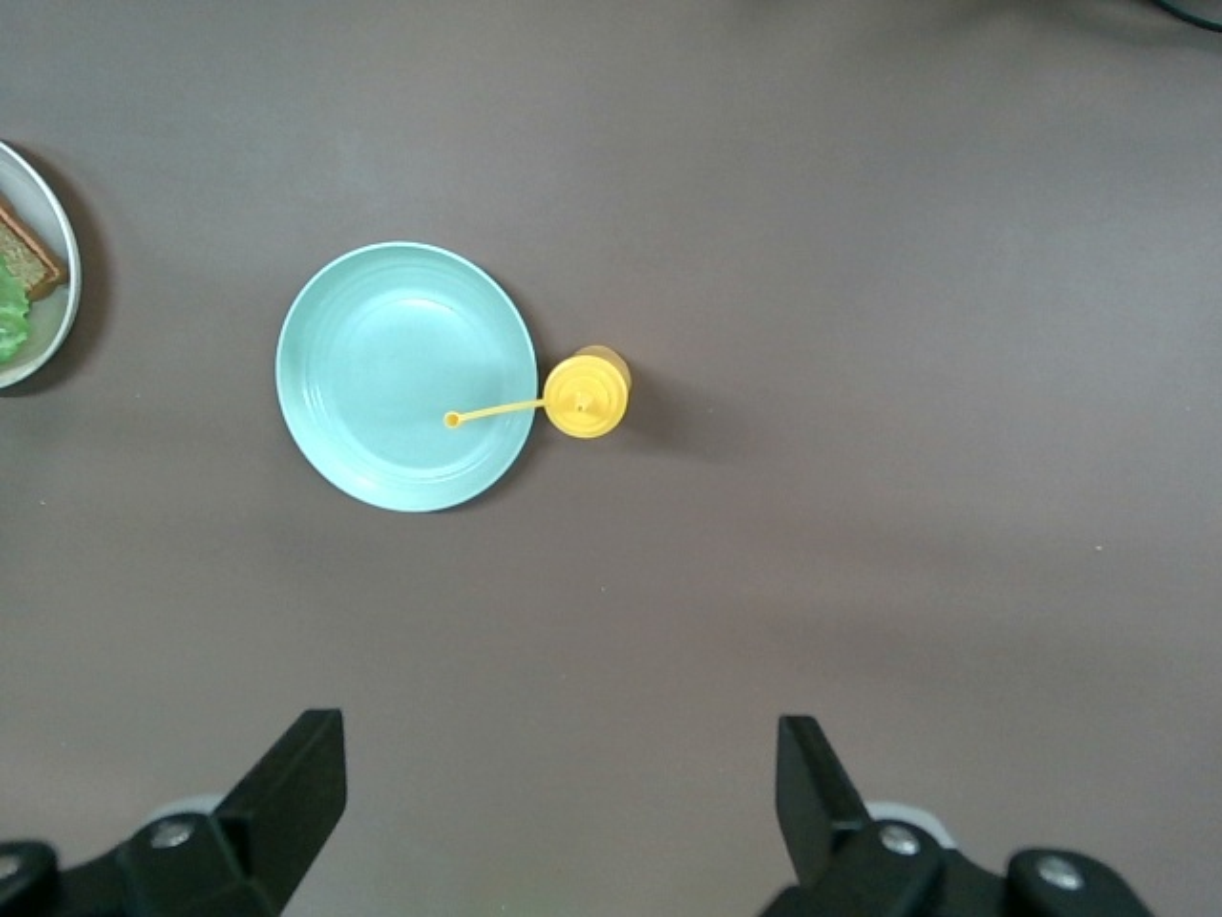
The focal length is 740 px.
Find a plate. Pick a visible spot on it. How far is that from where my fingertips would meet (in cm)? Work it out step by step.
Where the fingertips would meet: pixel (567, 731), depth ≈ 16.4 cm
Plate: pixel (401, 335), depth ≈ 56.0 cm
Forward = object depth - fingertip depth = 56.0 - 16.4 = 39.6 cm
Right of the fingertips ≈ -15.1 cm
Down from the fingertips ≈ -15.6 cm
Total distance = √(forward² + right² + down²) = √(39.6² + (-15.1)² + (-15.6)²) = 45.2 cm
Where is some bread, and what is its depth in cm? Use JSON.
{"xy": [31, 262], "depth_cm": 55.4}
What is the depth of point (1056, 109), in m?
0.505
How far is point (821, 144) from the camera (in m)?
0.519
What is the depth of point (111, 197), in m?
0.562
